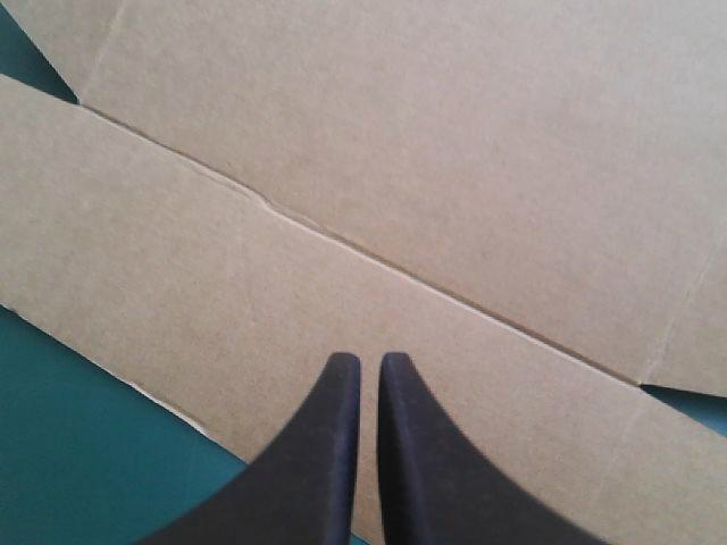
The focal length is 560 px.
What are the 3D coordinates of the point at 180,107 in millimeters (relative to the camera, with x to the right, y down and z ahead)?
(-86, -65, 265)

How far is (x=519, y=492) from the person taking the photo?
0.072m

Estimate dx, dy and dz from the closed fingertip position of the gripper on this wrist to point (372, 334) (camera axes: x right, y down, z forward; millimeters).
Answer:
(3, 4, 105)

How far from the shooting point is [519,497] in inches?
2.75

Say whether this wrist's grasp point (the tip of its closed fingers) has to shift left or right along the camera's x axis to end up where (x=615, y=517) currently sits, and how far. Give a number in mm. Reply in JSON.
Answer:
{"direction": "right", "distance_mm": 87}

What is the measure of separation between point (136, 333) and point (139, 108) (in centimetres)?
10.7

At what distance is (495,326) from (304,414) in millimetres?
146

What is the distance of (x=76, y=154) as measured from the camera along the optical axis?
262 millimetres

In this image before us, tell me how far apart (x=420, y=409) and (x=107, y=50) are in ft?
0.854

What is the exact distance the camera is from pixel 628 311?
219 mm

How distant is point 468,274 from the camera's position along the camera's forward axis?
0.230 m

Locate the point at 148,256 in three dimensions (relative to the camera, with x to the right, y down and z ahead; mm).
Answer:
(-93, 4, 245)

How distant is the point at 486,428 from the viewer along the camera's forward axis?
0.211 m

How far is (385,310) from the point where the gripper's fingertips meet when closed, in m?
0.108

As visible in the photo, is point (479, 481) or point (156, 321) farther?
point (156, 321)

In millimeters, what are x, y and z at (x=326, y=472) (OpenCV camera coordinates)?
(-5, 30, 75)

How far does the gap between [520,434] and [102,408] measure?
165 mm

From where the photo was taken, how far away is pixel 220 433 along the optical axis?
0.220 m

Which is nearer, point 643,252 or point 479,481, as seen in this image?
point 479,481

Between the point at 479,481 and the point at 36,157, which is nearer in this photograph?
the point at 479,481

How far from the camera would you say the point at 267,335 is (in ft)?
0.757

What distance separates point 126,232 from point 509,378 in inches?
6.85

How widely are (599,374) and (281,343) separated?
12.4 centimetres

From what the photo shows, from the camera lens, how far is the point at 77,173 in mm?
259

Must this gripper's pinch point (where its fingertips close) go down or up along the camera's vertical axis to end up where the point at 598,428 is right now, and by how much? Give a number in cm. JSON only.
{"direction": "down", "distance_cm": 3.5}
